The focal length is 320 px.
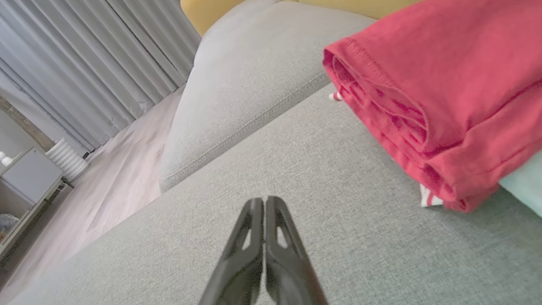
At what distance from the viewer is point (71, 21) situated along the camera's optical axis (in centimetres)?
323.4

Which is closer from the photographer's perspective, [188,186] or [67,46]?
[188,186]

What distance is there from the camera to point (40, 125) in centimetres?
321.4

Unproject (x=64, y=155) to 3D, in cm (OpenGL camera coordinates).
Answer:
(-195.8, -2.6, -299.1)

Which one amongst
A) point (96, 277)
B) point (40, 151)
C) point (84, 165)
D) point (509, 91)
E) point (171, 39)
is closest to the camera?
point (509, 91)

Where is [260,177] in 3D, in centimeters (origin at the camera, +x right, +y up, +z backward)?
(-1.0, -2.4, -30.3)

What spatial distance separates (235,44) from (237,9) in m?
1.254

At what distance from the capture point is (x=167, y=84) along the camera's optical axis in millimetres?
3623

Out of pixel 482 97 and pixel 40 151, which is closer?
pixel 482 97

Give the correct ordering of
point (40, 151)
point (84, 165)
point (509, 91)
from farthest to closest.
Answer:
point (84, 165)
point (40, 151)
point (509, 91)

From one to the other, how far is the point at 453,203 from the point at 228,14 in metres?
2.364

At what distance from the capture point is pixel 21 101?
10.702ft

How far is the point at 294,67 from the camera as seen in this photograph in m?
0.612

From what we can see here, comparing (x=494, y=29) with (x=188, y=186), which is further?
(x=188, y=186)

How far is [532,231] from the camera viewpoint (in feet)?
0.473

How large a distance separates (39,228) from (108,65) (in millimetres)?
1842

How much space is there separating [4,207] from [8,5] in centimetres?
206.0

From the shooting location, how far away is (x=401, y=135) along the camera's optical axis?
185 mm

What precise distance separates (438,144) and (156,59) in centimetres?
372.3

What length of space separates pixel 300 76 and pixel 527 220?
1.549ft

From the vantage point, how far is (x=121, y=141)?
3.186m

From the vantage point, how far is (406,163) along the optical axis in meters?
0.180

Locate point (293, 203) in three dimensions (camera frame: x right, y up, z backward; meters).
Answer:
(0.017, -0.039, -0.243)
